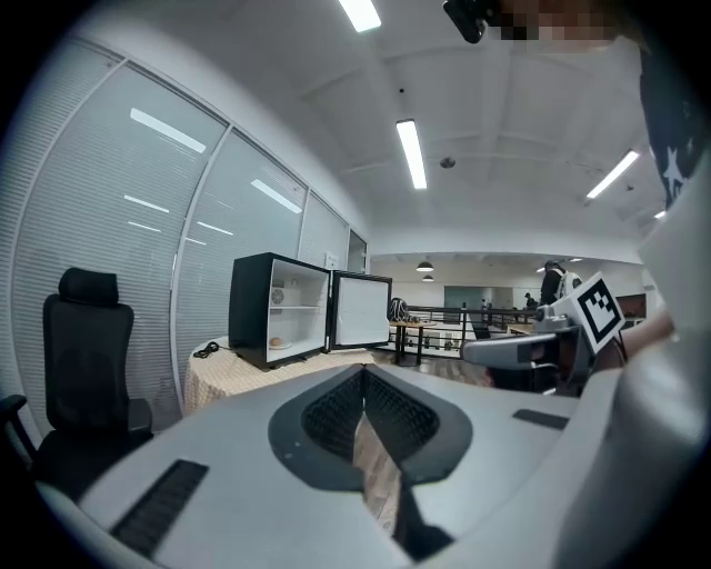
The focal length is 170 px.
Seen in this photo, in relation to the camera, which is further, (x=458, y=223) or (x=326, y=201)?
(x=458, y=223)

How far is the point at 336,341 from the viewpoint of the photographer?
0.92 metres

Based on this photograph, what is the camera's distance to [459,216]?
116.28 inches

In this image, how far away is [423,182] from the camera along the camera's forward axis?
7.252ft

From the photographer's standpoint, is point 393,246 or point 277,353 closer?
point 277,353

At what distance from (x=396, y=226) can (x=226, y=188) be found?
3.15 metres

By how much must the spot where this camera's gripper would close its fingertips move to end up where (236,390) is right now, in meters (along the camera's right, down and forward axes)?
(-0.391, 0.285, 0.301)

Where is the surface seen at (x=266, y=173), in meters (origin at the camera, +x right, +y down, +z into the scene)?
(-0.864, -1.053, 1.314)

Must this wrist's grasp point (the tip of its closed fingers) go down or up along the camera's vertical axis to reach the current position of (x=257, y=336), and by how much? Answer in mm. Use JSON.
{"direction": "down", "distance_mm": 156}

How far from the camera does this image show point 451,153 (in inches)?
78.41

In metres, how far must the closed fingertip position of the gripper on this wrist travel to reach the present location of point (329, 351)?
0.88

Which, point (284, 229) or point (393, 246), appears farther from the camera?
point (393, 246)

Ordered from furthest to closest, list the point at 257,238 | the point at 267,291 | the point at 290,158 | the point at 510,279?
the point at 510,279, the point at 290,158, the point at 257,238, the point at 267,291

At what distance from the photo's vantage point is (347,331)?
37.36 inches

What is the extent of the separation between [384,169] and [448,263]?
3.02 metres

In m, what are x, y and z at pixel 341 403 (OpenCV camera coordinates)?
(-0.008, 0.066, 0.081)

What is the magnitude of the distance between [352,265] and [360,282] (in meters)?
2.09

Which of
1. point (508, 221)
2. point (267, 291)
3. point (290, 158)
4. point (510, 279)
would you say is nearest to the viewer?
point (267, 291)

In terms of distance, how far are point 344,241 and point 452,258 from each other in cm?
328.3

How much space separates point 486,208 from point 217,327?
4.43 m

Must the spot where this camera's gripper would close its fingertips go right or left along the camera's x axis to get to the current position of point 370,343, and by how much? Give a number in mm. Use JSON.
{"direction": "right", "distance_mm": 74}

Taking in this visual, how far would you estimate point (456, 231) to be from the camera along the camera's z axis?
2.97 meters

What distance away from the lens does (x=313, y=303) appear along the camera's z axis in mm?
971

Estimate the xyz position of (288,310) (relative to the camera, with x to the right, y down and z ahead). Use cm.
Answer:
(-40.8, 15.8, 95.0)

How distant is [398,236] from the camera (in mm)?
3439

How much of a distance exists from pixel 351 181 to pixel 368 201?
79.4 centimetres

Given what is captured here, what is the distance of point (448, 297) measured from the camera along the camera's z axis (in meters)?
4.26
